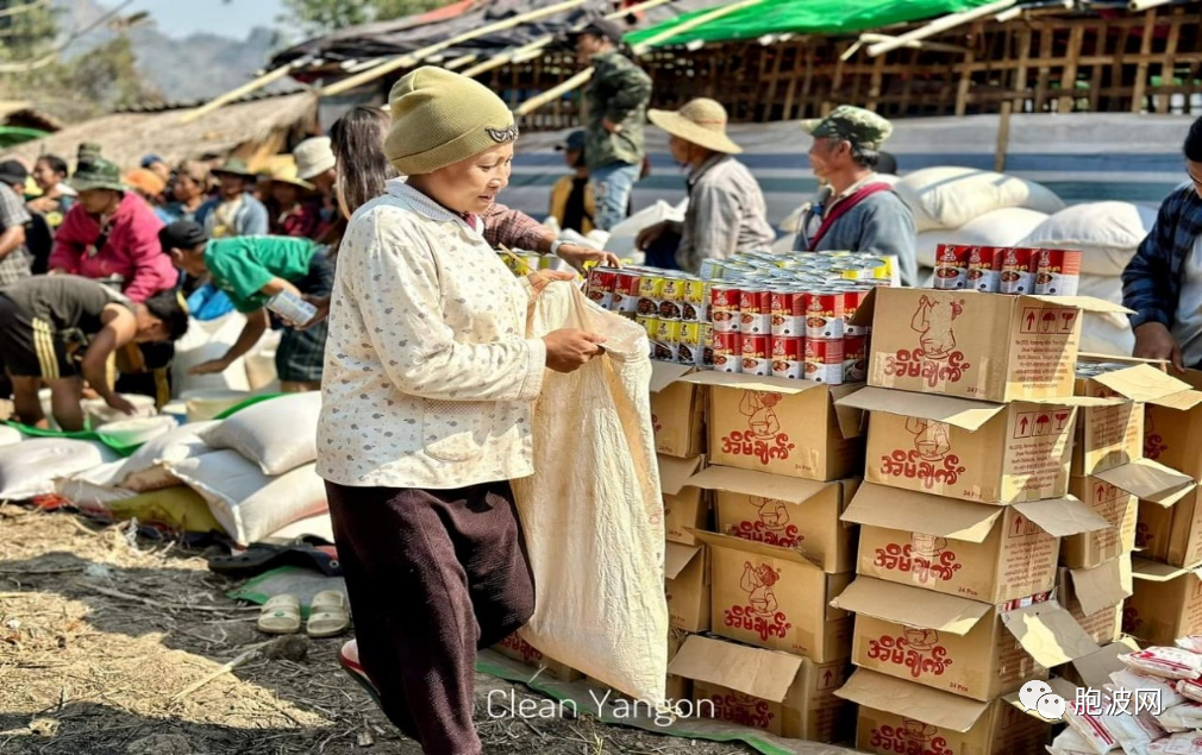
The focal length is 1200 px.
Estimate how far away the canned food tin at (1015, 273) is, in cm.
275.2
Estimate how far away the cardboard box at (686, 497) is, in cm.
319.5
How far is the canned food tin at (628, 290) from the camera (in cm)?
332.4
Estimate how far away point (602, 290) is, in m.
3.350
